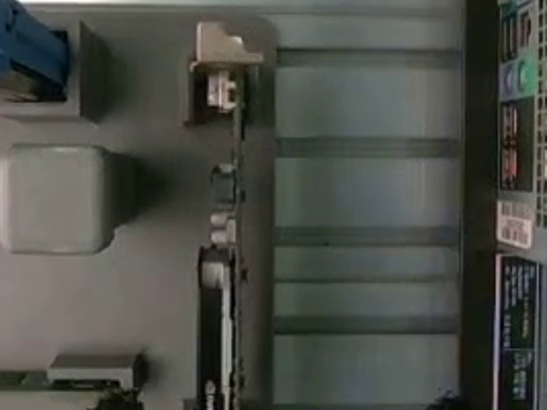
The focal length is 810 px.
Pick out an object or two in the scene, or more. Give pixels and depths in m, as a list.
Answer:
- gpu (218, 370): 0.280 m

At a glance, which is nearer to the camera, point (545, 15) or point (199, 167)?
point (545, 15)

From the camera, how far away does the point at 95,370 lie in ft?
1.077

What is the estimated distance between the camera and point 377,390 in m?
0.365

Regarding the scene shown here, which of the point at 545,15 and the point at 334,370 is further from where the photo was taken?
the point at 334,370

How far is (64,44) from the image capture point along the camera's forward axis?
0.305m

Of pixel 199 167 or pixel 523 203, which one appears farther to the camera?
pixel 199 167

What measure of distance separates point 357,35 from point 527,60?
0.076 m

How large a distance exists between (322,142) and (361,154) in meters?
0.018

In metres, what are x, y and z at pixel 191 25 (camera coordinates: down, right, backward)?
(-0.078, -0.036, -0.349)

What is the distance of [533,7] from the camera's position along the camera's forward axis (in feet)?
1.007

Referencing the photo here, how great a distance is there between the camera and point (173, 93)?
1.144 ft

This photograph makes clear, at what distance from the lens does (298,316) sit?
362mm

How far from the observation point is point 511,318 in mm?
350

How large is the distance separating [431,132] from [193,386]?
153mm

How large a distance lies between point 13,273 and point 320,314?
0.136m

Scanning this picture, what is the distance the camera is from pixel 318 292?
362 millimetres

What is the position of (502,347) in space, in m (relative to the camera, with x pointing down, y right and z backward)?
(0.061, 0.098, -0.351)
